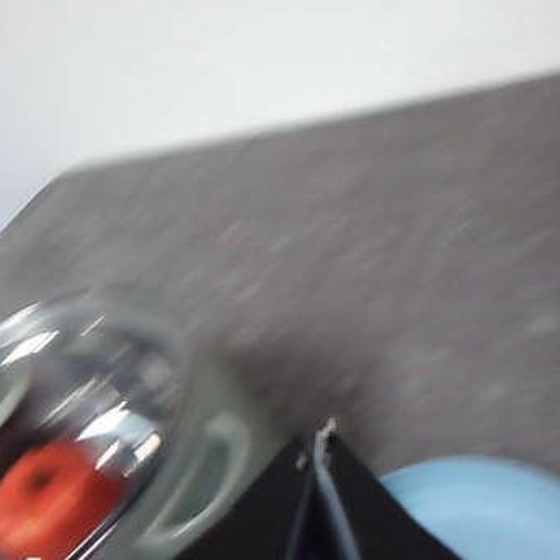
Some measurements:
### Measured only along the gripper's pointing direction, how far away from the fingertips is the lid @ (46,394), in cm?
33.4 cm

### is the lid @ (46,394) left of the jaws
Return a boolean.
true

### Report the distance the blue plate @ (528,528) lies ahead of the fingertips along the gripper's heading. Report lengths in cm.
20.5 cm

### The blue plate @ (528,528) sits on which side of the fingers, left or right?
right

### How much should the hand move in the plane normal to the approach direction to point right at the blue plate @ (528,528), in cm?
11.3 cm right / 17.6 cm down

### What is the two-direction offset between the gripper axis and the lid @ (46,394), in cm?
18.3 cm left / 16.4 cm down

